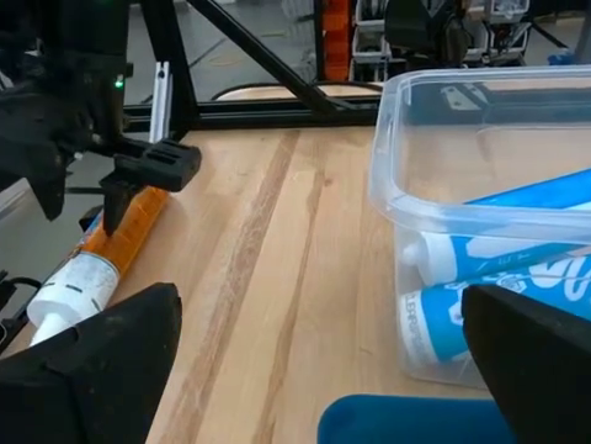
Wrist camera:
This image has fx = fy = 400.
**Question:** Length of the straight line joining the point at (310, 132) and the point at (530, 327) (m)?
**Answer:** approx 0.506 meters

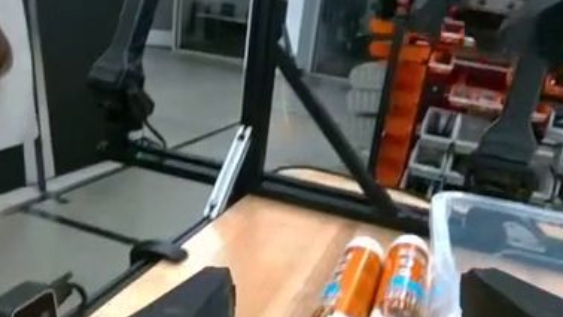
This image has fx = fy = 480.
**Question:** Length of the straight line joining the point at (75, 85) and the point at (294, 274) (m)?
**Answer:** approx 2.653 meters

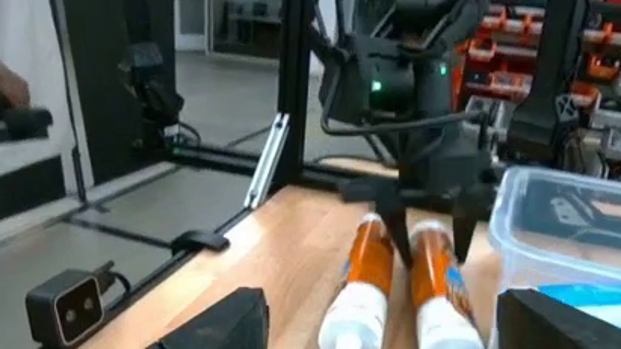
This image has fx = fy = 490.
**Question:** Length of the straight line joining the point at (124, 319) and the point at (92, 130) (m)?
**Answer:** approx 2.625 meters

